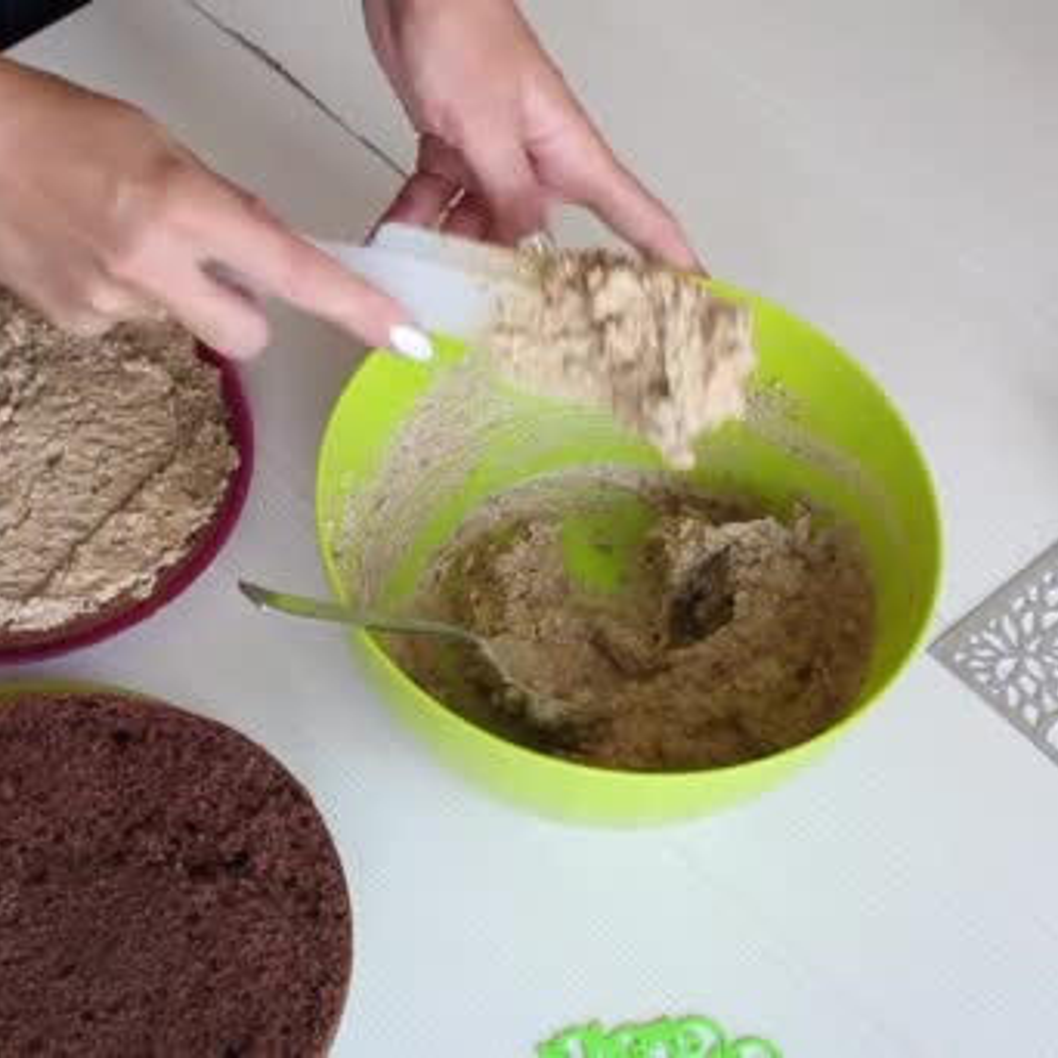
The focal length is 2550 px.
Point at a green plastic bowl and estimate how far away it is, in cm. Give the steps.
Pixel: (737, 456)
Edge pixels: (341, 598), (929, 487)
Apparent size = √((929 − 341)² + (598 − 487)²) = 598 px
Actual size ≈ 23.7 cm
Depth = focal length × actual size ÷ apparent size = 2550 × 23.7 ÷ 598 = 101.1 cm
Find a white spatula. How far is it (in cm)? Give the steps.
Pixel: (434, 276)
Edge pixels: (320, 242), (502, 292)
Apparent size = √((502 − 320)² + (292 − 242)²) = 189 px
Actual size ≈ 7.0 cm
Depth = focal length × actual size ÷ apparent size = 2550 × 7.0 ÷ 189 = 94.4 cm
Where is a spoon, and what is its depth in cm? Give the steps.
Pixel: (400, 629)
Edge pixels: (239, 583), (570, 706)
Apparent size = √((570 − 239)² + (706 − 583)²) = 353 px
Actual size ≈ 13.4 cm
Depth = focal length × actual size ÷ apparent size = 2550 × 13.4 ÷ 353 = 96.8 cm
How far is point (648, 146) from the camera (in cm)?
118.5
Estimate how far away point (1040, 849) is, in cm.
98.1
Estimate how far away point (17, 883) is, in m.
0.957
